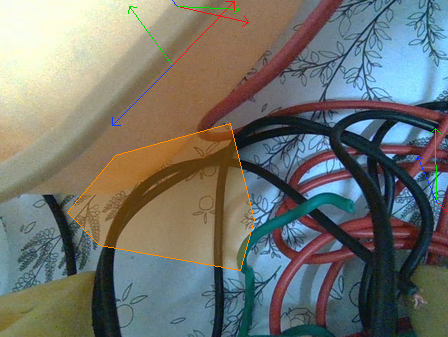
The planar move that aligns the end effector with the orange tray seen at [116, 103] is 2.6 cm to the left and 6.0 cm up.
